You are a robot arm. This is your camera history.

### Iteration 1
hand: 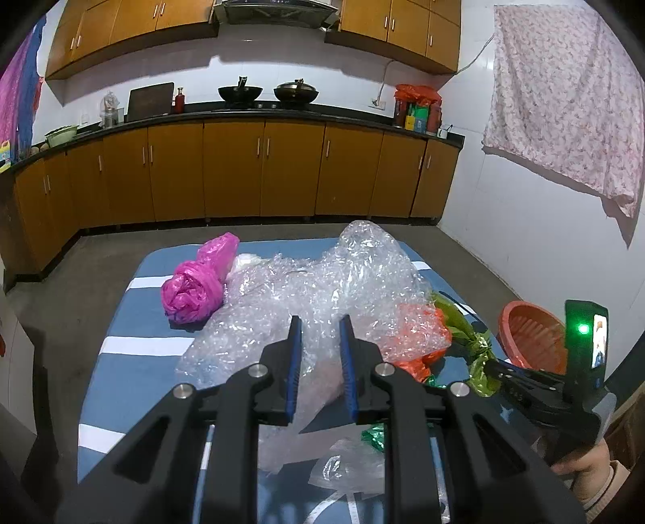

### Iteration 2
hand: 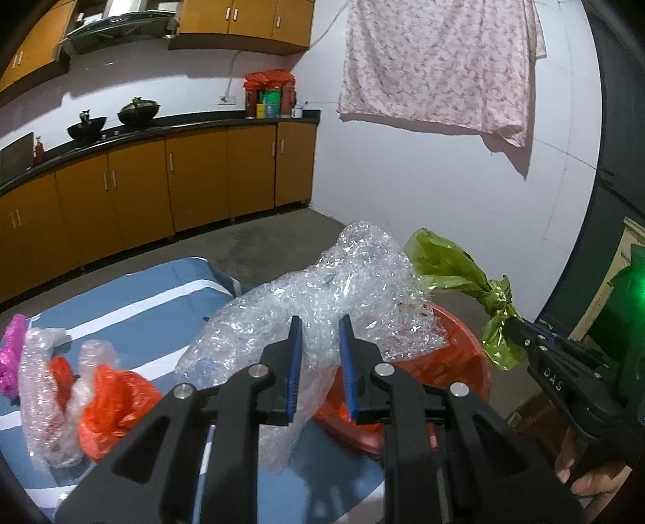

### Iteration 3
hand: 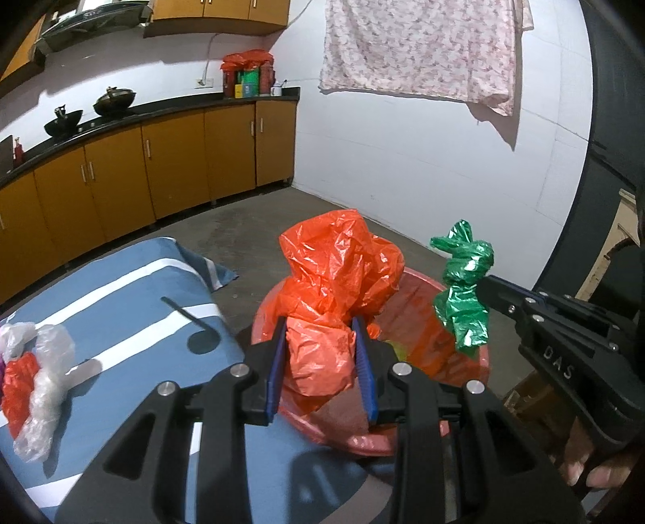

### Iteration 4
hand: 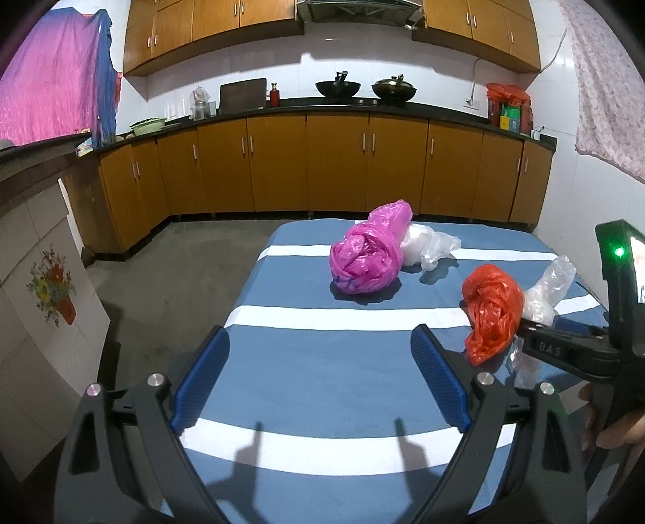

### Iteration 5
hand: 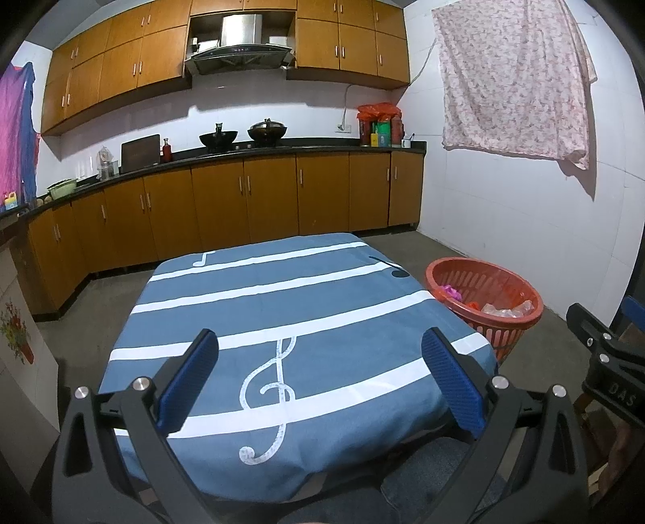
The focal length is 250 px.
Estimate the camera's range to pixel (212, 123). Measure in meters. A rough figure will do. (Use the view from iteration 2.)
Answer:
~1.3 m.
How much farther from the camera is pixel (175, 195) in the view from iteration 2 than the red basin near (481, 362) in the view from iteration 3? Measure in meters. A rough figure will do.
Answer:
1.1 m.
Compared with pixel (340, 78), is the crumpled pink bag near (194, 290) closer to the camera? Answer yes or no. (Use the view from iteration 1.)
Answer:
Yes.
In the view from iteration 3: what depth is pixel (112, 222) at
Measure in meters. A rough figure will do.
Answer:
~1.1 m.
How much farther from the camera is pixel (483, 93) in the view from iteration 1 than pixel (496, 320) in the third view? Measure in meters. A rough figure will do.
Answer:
0.4 m.
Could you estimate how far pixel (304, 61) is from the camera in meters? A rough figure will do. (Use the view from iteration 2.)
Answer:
~1.6 m.
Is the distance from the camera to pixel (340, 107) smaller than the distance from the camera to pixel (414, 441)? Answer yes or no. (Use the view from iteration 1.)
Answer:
No.
